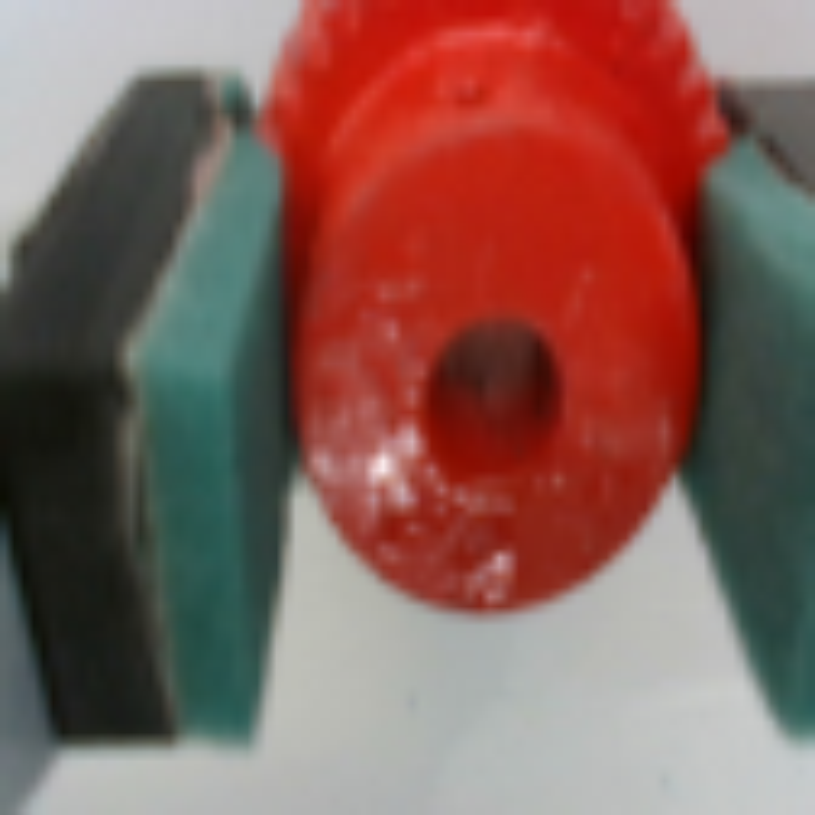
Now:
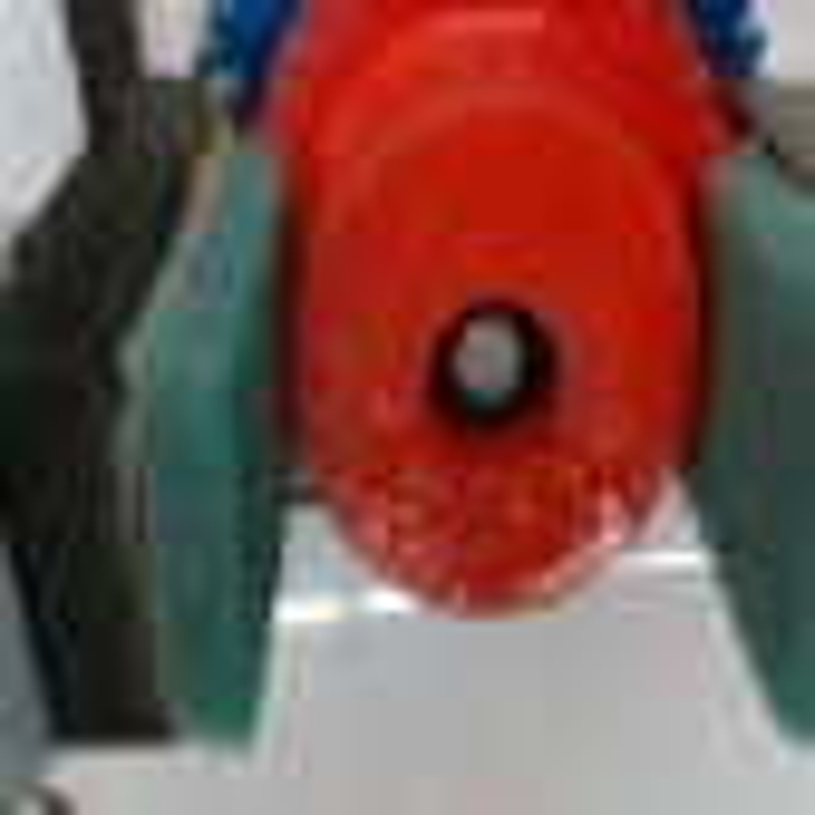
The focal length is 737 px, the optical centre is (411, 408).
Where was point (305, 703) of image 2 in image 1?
out of view
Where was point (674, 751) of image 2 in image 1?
out of view
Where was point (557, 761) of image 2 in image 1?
out of view
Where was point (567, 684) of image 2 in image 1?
out of view
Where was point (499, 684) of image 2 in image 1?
out of view
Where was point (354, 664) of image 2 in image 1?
out of view
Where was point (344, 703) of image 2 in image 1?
out of view
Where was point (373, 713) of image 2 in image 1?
out of view
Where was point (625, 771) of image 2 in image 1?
out of view
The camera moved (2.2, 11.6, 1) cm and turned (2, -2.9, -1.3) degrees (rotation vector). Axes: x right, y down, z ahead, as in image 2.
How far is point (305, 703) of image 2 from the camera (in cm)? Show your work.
In image 1: out of view, so can't triangulate
Estimated depth ≈ 33.6 cm
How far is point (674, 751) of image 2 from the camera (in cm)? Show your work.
In image 1: out of view, so can't triangulate
Estimated depth ≈ 34.9 cm
